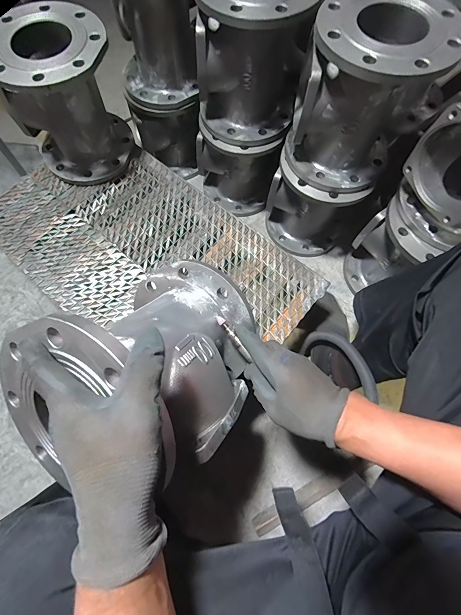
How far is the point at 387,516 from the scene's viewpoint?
34.9cm

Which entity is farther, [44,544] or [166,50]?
[166,50]

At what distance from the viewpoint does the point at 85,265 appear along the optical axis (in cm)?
62.8

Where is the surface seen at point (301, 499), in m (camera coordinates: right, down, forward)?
(0.143, 0.394, 0.694)

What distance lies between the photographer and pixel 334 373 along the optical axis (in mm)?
672

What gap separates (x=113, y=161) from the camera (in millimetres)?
692

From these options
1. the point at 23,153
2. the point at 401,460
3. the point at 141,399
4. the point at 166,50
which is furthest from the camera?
the point at 23,153

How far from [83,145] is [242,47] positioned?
365 millimetres

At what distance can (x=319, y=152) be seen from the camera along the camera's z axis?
2.099ft

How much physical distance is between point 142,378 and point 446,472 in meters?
0.300

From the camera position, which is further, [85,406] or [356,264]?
[356,264]

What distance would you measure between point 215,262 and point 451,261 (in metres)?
0.393

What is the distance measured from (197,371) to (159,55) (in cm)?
67.5

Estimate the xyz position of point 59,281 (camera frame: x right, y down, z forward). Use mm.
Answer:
(-348, -53, 612)

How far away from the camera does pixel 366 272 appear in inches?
32.88

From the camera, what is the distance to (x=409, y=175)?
588 mm

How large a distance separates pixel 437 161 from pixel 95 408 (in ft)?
2.551

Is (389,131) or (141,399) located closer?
(141,399)

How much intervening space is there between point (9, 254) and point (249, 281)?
503 millimetres

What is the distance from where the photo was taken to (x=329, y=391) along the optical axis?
1.259 feet

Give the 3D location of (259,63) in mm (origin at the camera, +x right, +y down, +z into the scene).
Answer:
(55, -465, 565)

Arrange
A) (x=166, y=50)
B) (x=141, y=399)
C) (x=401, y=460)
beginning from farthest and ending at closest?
(x=166, y=50), (x=401, y=460), (x=141, y=399)

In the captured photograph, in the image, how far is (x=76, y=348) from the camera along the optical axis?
10.41 inches
